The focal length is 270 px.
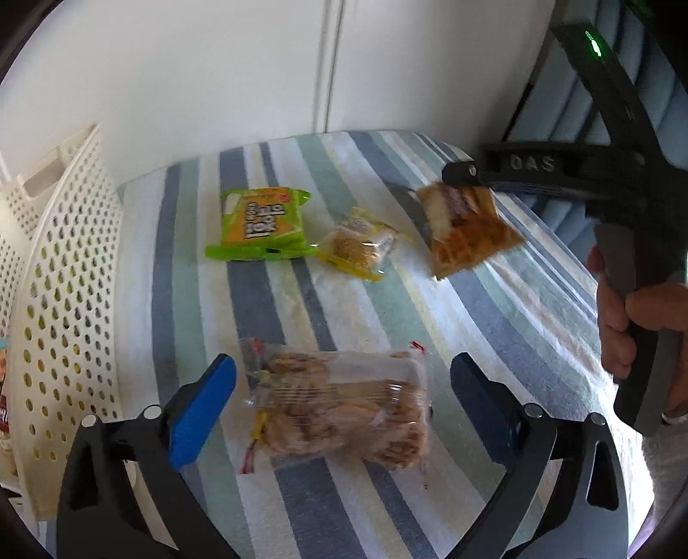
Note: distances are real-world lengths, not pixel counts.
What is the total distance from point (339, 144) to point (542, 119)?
33.3 cm

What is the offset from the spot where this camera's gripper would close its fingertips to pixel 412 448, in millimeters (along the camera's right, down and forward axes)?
(34, 43, -26)

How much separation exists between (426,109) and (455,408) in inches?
15.66

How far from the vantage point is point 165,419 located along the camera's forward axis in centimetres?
6.2

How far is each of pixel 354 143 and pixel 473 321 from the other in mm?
245

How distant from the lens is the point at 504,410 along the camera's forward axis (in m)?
0.066

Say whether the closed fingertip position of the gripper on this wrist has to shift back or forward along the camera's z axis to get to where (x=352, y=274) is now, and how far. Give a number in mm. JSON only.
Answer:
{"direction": "forward", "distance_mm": 58}

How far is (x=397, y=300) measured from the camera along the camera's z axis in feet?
0.601

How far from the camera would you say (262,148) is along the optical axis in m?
0.263

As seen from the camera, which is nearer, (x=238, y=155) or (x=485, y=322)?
(x=485, y=322)

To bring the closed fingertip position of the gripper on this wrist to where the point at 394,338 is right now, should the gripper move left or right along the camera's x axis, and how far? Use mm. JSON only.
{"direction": "right", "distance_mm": 35}

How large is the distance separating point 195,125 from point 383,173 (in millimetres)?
214

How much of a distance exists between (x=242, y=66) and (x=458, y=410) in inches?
13.69

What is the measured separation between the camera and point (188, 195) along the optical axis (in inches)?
8.38

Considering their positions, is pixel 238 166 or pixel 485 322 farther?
pixel 238 166

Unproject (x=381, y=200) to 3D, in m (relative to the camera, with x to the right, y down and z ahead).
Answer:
(0.038, -0.077, 0.241)

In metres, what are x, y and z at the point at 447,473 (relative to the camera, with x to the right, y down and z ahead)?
(0.062, 0.111, 0.115)

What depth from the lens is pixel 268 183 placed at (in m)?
0.235

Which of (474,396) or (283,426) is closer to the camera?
(474,396)

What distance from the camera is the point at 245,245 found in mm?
161

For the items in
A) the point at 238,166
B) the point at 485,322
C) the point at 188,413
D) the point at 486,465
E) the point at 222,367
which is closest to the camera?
the point at 188,413

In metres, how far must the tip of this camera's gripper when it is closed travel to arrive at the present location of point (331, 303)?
0.049

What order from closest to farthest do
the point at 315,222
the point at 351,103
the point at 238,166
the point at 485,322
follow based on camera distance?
the point at 485,322 < the point at 315,222 < the point at 238,166 < the point at 351,103

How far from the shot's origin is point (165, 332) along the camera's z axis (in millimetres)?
144

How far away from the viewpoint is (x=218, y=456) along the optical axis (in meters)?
0.110

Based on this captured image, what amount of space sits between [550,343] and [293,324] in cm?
19.9

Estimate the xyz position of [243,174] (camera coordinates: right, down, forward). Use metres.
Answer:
(-0.097, -0.107, 0.237)
